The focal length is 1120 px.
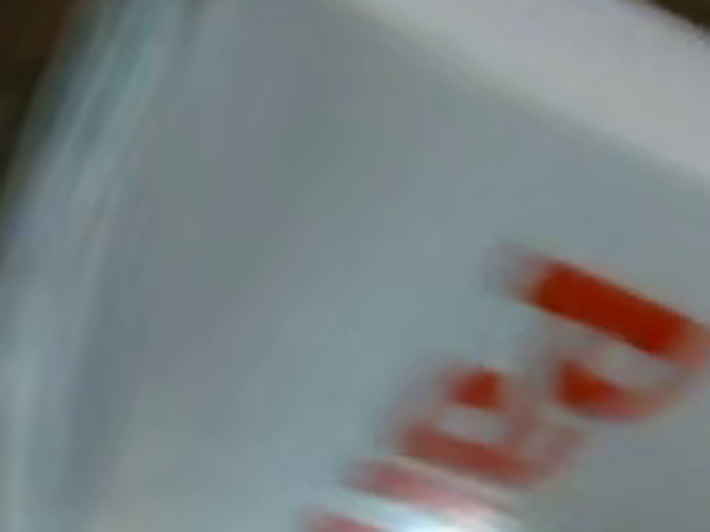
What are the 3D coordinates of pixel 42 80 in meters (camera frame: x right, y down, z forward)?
(-0.021, -0.013, 0.073)

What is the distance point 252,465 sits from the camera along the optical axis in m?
0.07

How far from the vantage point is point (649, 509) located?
0.07 meters

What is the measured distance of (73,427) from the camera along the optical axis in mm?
63

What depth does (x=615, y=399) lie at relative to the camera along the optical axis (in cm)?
6.5

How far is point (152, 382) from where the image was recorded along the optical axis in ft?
0.21

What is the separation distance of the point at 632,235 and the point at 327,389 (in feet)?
0.06

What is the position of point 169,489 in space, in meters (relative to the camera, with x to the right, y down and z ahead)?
(-0.011, 0.013, 0.066)

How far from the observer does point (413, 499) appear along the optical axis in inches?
2.69

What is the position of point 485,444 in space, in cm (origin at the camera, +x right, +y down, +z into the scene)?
(0.7, 1.0, 6.6)

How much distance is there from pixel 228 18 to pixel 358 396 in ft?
0.07

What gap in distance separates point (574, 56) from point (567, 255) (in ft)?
0.03

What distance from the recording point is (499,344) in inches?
2.47

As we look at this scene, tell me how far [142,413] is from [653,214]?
1.16 inches

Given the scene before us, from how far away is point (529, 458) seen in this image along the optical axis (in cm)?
6.7

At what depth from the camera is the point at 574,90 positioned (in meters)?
0.06
